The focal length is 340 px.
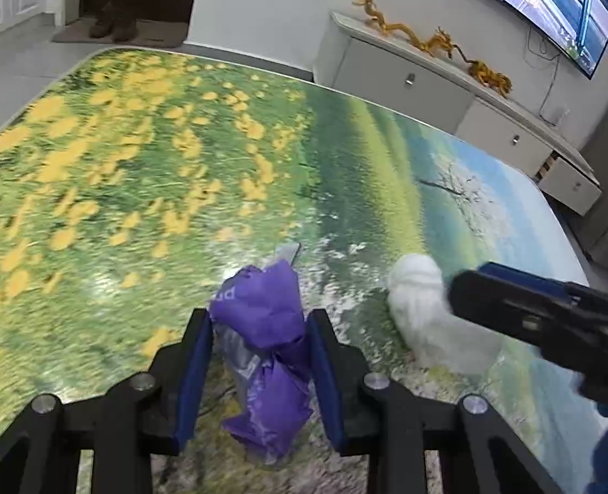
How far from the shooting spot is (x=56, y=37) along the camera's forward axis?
123.3 centimetres

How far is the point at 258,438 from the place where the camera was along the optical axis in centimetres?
9.6

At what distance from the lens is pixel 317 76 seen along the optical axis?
47.86 inches

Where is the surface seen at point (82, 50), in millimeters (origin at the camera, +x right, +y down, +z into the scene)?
(-1070, -975, 1190)

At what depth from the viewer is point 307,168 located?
0.749 feet

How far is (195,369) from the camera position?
0.09 metres

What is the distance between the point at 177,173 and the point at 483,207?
26.6cm

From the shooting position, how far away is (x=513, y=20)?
43.34 inches

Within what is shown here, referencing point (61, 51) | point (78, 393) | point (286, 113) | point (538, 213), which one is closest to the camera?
point (78, 393)

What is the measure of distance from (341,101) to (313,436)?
1.001 ft

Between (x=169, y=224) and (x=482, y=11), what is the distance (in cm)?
166.6

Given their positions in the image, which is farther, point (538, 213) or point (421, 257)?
point (538, 213)

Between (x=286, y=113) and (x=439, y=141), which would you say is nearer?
(x=286, y=113)

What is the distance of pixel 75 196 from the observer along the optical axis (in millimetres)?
150

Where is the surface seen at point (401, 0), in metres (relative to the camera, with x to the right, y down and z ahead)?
(0.458, -1.027, 1.112)

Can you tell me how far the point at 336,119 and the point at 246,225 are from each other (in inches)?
6.58

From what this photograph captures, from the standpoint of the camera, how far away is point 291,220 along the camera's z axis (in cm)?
19.0

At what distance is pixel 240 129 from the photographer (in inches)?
9.19

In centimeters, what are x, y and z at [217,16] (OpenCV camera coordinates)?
(-35.1, -101.4, 119.7)

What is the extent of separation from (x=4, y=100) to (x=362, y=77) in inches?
55.56

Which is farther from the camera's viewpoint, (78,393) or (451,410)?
(78,393)

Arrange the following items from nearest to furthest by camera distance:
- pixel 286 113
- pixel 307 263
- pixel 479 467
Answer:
1. pixel 479 467
2. pixel 307 263
3. pixel 286 113

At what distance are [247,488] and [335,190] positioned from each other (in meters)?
0.18
